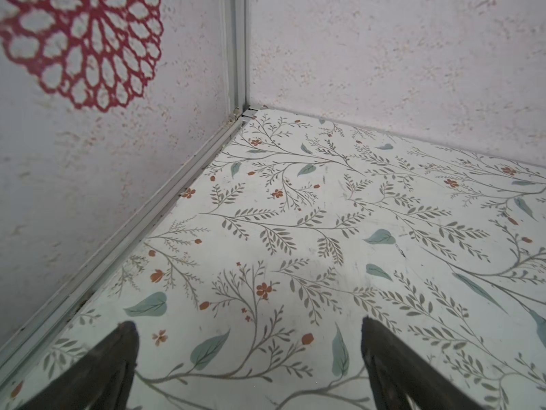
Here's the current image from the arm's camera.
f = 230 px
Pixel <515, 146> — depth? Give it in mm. The z-distance from the camera to pixel <515, 146> is 378 millimetres.
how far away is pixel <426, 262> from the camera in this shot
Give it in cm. The distance between the lens and pixel <426, 262> is 23.0 centimetres.
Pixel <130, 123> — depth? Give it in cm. Seen from the camera, pixel <130, 123> lies at a depth of 25.6 centimetres.
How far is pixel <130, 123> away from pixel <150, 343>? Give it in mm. The Euclidean distance from pixel <130, 123> to pixel <150, 343> measures 222 millimetres.
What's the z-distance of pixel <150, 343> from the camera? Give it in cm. The range from the camera to pixel <150, 343> is 16.6 centimetres.
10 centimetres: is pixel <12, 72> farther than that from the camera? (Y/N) Y
